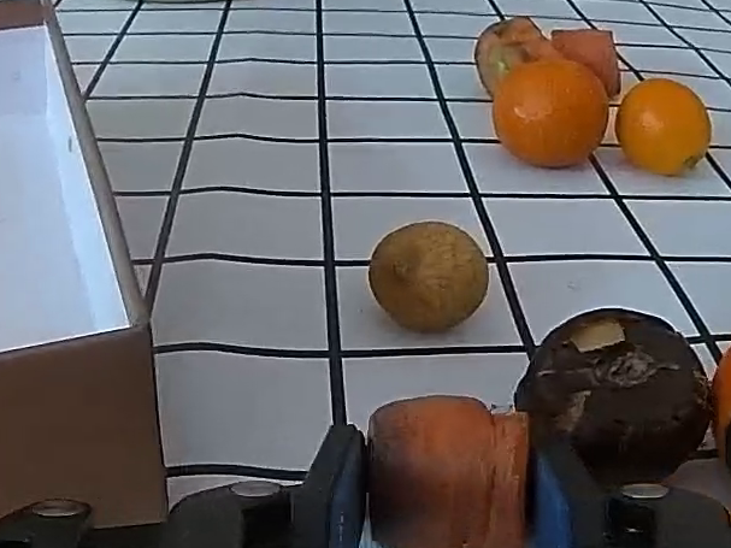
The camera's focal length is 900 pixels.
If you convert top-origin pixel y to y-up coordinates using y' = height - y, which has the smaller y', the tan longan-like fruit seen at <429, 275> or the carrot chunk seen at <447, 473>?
The carrot chunk.
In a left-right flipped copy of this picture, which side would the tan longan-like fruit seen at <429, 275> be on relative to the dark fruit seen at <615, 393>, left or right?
Right.
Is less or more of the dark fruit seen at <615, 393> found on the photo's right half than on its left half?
More.
